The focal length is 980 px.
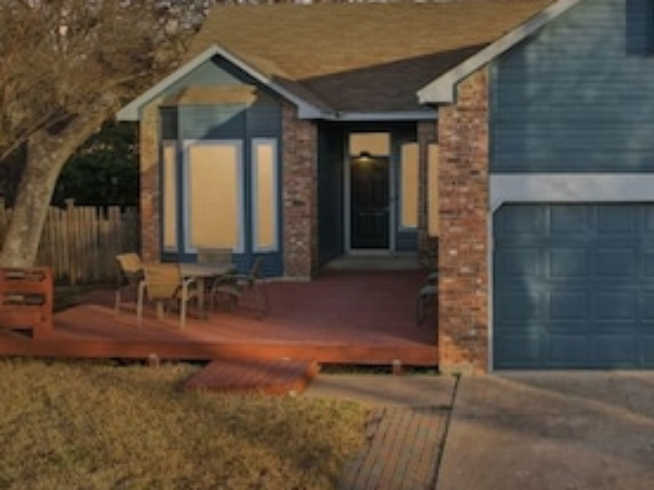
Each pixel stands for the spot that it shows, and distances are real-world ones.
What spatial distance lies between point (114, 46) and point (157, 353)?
12.1m

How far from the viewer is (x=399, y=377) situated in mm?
11485

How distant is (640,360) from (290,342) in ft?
13.6

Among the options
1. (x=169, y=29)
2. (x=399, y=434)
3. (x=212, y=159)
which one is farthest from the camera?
(x=169, y=29)

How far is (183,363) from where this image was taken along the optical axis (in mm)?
12348

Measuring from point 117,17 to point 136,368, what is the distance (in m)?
12.5

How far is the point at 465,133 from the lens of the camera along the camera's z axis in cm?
1115

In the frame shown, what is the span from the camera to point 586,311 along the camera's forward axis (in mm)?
11231

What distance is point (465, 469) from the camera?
8.29 metres

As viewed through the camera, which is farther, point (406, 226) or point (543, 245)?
point (406, 226)

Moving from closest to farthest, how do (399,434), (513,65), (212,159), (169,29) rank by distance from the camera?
(399,434), (513,65), (212,159), (169,29)

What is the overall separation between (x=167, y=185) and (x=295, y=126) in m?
2.45

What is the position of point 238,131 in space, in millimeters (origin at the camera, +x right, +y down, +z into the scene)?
(-1481, -1937, 16827)

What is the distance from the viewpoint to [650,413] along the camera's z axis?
9689mm

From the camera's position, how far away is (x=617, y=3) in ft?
35.4

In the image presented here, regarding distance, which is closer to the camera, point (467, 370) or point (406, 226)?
point (467, 370)

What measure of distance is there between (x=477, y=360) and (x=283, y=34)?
10681mm

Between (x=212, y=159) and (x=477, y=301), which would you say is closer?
(x=477, y=301)

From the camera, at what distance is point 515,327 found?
37.3 ft

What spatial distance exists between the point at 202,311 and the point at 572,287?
5.29 m

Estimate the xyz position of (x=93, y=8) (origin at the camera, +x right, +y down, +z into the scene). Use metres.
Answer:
(-5.10, -5.25, 22.10)

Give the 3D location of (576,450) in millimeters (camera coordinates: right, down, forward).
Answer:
(2219, 1828, 8665)

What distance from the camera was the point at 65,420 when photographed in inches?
392
